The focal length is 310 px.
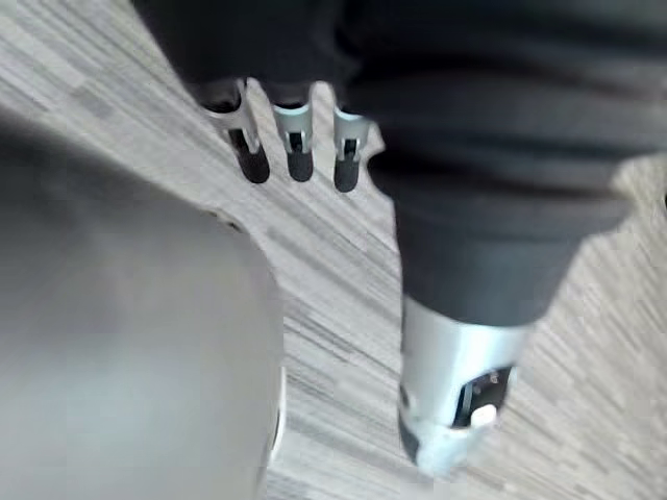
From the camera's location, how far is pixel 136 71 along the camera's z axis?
0.533m

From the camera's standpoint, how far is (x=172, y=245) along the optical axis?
4.55 inches

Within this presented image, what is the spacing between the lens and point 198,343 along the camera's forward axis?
109mm

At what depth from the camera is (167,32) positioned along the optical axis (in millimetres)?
70

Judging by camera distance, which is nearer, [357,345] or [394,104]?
[394,104]

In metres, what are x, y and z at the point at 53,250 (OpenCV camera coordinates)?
(-0.074, -0.003, 0.081)

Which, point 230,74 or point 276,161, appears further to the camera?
point 276,161

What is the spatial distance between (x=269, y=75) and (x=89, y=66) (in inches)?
25.23

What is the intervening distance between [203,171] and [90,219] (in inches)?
20.26

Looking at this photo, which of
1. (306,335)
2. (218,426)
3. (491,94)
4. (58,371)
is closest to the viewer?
(491,94)

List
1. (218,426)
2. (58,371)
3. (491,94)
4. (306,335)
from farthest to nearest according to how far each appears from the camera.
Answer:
(306,335), (218,426), (58,371), (491,94)

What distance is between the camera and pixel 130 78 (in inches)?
20.73

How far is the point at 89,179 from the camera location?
0.106 metres

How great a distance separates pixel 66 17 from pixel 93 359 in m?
0.705

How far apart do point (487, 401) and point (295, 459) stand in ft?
2.057

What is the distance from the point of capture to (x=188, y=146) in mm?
551

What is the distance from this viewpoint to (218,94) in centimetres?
11.0

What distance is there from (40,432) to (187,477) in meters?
0.049

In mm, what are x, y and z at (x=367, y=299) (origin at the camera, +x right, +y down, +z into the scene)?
(55, 86, 687)

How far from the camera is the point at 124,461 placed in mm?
84

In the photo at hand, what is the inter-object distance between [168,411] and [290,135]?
134mm

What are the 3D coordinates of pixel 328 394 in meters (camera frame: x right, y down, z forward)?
(-0.027, 0.266, 0.624)
